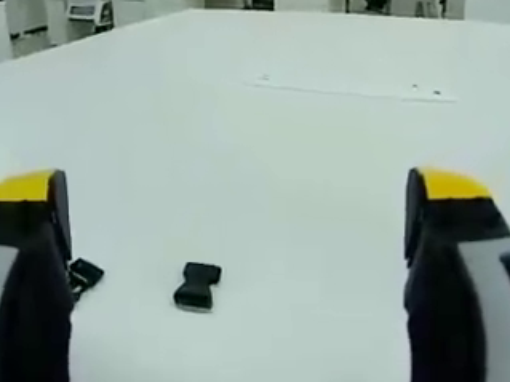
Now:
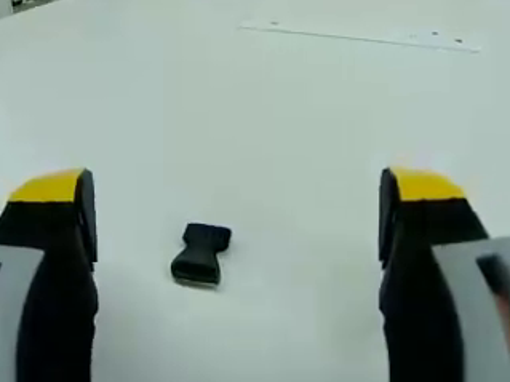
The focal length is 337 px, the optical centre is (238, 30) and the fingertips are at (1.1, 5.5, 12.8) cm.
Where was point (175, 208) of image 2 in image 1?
[172, 248]
